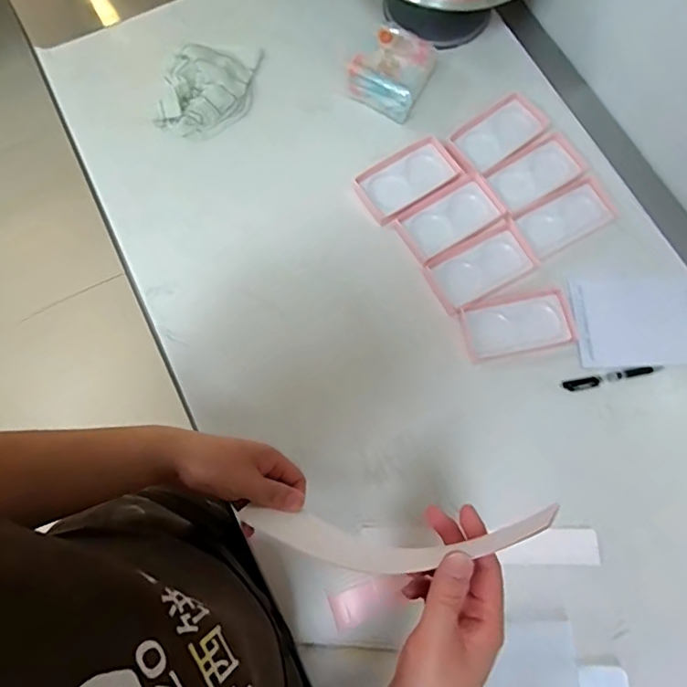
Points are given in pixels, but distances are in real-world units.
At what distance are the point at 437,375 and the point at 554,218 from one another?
0.967 ft

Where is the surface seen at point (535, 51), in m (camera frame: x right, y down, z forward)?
(0.331, -0.502, 0.886)

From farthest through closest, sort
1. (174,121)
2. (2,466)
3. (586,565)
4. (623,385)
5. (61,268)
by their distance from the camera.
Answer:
1. (61,268)
2. (174,121)
3. (623,385)
4. (586,565)
5. (2,466)

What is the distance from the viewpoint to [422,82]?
2.627 ft

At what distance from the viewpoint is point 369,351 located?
0.73m

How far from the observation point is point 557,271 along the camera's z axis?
72.8cm

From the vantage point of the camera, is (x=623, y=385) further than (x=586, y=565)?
Yes

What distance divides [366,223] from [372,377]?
22.9 cm

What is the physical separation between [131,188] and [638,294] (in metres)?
0.73

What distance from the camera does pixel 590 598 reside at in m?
0.61

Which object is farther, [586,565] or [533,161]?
[533,161]

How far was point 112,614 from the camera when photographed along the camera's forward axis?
0.967 feet

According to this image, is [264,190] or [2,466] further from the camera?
[264,190]

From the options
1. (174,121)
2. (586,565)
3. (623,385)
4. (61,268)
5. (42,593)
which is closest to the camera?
(42,593)

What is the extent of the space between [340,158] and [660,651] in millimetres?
847

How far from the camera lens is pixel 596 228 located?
0.75 meters

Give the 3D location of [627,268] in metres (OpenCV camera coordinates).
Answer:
(0.396, -0.105, 0.720)

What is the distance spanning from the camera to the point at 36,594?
0.855 feet

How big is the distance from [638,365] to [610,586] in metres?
0.28

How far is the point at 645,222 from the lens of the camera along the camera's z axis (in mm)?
743

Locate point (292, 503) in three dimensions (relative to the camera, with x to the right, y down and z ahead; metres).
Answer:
(-0.048, 0.151, 0.487)

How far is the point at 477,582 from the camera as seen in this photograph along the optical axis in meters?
0.38

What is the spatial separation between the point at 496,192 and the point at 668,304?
0.28m
